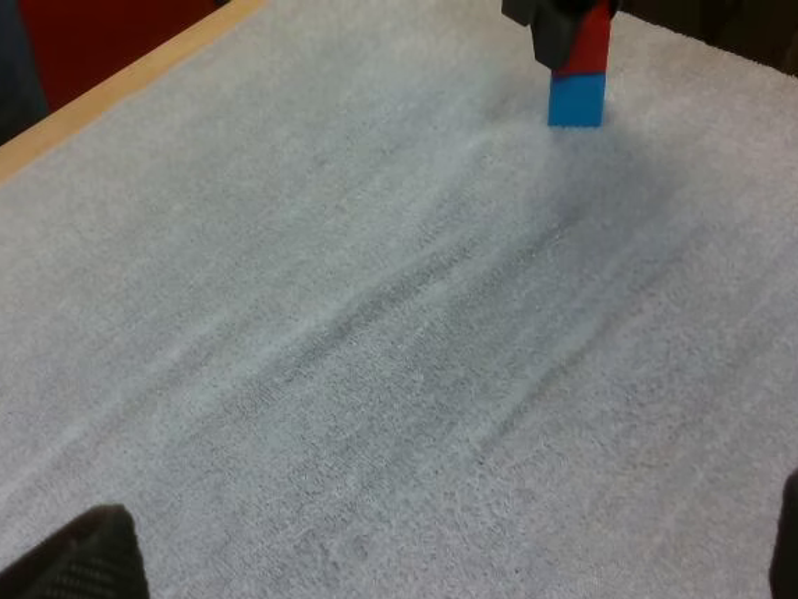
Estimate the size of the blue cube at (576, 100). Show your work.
Actual span ≈ 3.8 cm
Opposite edges: (549, 100), (603, 100)
Apparent span = 603 - 549 = 54 px
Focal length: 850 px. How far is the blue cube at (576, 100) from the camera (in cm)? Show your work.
Distance = focal length * actual span / apparent span = 850 * 3.8 / 54 = 59.8 cm
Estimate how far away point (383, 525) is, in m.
0.450
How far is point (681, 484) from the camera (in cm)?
45.0
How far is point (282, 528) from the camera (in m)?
0.455
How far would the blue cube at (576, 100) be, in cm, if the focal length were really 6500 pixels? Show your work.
Distance = focal length * actual span / apparent span = 6500 * 3.8 / 54 = 457.4 cm
